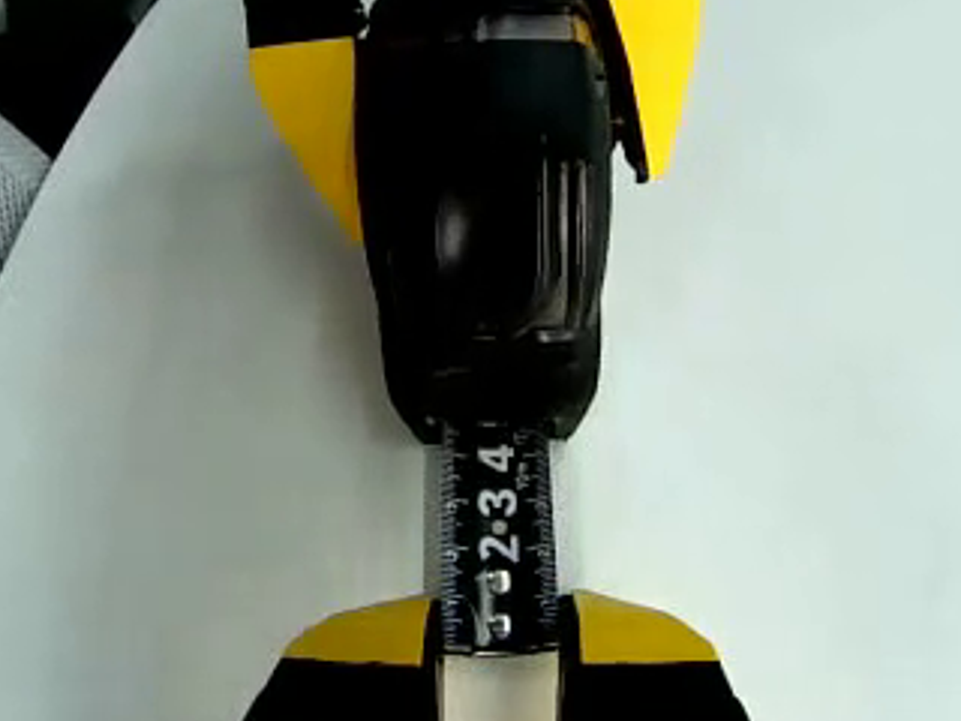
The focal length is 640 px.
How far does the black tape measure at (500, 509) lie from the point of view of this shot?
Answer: 4.9 in
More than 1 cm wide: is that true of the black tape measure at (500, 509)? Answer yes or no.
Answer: Yes
